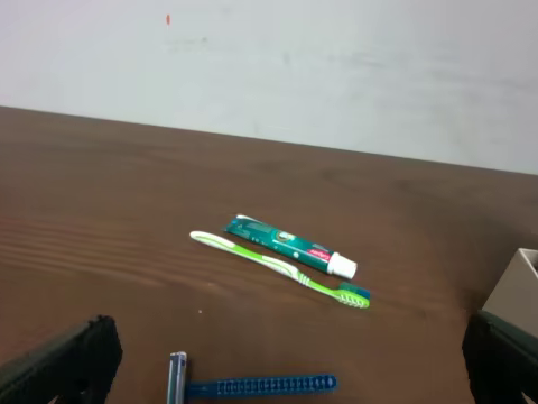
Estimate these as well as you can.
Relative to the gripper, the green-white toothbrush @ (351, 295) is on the right.
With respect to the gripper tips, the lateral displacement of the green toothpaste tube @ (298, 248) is 15 mm right.
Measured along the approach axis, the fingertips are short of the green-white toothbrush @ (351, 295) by 183 mm.
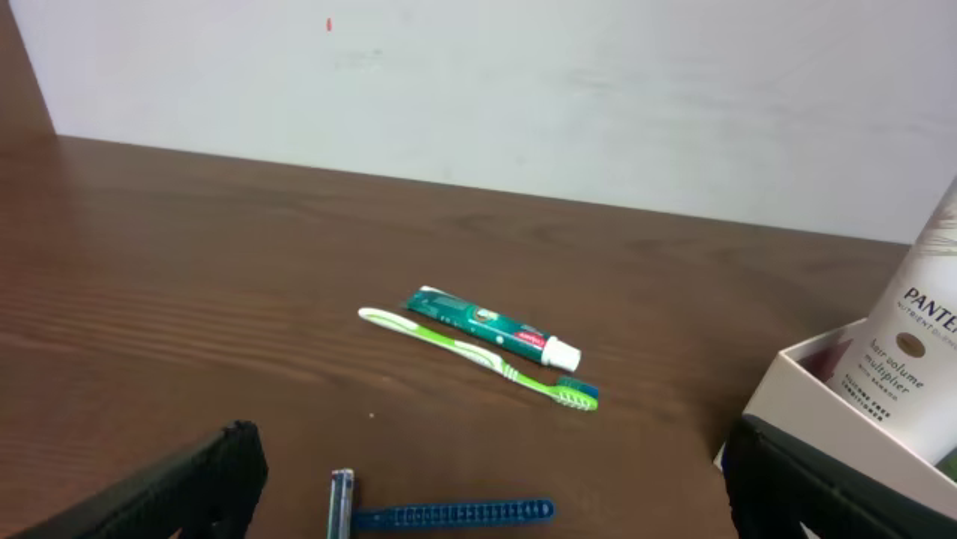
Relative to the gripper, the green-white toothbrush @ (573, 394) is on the right.
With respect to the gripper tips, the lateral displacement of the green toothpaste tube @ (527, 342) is 32 mm right.
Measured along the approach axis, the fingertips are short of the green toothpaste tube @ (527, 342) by 220 mm.
